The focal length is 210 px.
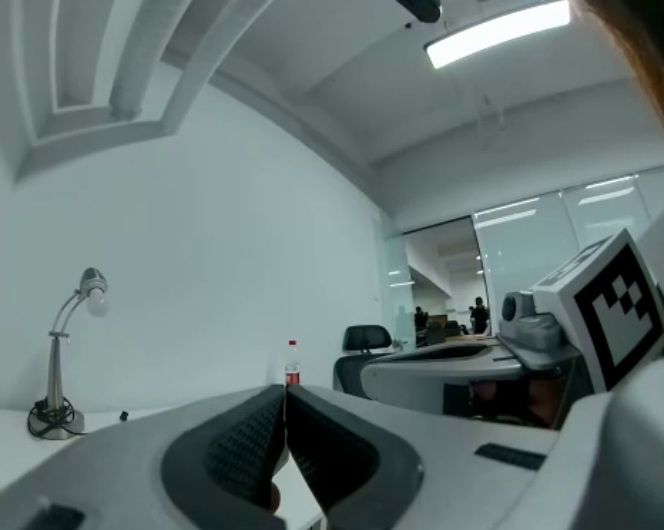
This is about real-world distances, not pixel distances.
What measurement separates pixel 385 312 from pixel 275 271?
133.1 cm

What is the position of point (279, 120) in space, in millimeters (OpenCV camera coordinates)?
(-385, -1229, 1604)

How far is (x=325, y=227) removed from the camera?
1494 mm

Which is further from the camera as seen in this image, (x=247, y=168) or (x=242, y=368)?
(x=247, y=168)

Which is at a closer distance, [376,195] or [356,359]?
[356,359]

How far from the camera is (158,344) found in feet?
1.76

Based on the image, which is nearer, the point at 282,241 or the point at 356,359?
the point at 282,241

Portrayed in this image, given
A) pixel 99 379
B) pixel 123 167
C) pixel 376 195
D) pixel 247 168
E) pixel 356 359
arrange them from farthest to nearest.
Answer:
1. pixel 376 195
2. pixel 356 359
3. pixel 247 168
4. pixel 123 167
5. pixel 99 379

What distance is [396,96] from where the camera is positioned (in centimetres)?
211.5

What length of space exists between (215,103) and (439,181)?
260.2 cm

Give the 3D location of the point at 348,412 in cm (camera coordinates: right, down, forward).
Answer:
(0.8, 5.6, 7.3)

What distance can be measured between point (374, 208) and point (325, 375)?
70.09 inches

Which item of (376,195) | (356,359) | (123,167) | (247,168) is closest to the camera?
(123,167)

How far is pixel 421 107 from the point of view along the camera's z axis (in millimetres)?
2264

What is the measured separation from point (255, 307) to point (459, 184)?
108.68 inches

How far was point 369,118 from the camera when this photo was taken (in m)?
2.39

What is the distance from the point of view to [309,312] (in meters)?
1.18

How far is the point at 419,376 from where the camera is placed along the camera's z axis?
0.12 meters

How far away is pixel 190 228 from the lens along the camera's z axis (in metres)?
0.72

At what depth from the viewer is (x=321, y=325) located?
4.078ft

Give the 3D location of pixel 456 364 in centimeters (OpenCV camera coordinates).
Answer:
(7.5, 5.6, 11.5)

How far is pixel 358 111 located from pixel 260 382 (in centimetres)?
279.9

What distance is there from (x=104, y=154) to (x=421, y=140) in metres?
3.31
